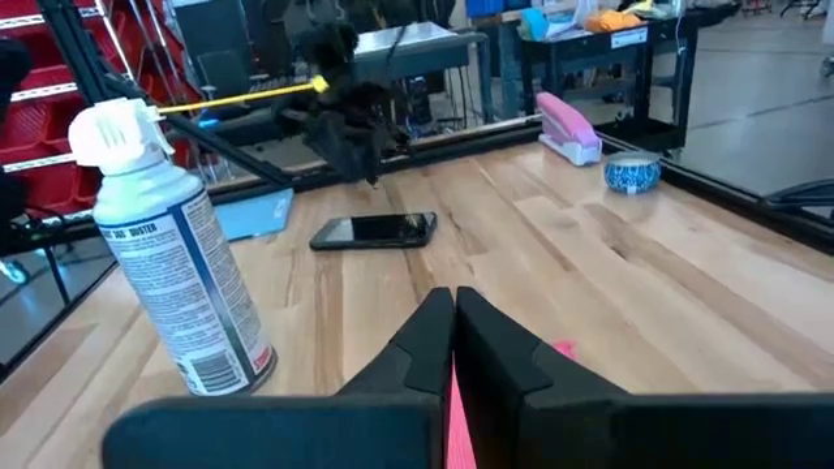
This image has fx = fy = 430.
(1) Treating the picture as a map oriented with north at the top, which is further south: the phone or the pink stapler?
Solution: The phone
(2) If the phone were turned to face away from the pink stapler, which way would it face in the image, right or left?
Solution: Left
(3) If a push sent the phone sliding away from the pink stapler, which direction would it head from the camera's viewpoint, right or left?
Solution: Left
